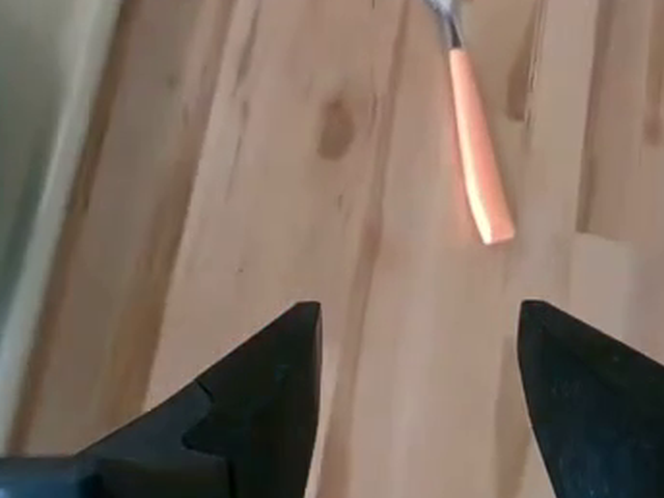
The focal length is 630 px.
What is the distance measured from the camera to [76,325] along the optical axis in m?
0.288

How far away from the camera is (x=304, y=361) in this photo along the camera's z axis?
0.288 ft

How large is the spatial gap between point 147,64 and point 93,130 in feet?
0.144

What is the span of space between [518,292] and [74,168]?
241mm

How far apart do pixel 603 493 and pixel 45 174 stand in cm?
26.1

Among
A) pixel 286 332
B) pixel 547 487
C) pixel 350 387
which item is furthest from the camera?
pixel 547 487

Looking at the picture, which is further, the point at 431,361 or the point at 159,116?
the point at 431,361

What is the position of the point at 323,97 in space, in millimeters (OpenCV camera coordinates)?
(-4, -81, 332)

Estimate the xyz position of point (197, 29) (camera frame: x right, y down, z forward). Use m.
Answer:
(-0.067, -0.111, 0.316)

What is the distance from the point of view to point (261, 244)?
0.316 metres

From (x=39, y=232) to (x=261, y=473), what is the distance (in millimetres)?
232

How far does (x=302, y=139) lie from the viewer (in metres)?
0.327

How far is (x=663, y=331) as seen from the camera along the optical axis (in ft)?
1.263

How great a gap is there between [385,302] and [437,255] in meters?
0.040

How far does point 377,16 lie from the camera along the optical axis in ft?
1.135

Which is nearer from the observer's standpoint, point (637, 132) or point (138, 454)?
point (138, 454)

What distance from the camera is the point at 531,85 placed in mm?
373

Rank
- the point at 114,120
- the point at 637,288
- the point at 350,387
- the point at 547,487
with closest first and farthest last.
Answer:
the point at 114,120 → the point at 350,387 → the point at 547,487 → the point at 637,288

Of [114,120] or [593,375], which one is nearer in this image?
[593,375]

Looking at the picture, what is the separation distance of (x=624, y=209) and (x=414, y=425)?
0.193 meters

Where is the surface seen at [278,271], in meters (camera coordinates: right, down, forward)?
(-0.026, 0.011, 0.317)

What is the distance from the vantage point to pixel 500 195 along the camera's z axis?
0.346 m

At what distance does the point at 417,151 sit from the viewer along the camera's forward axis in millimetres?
346
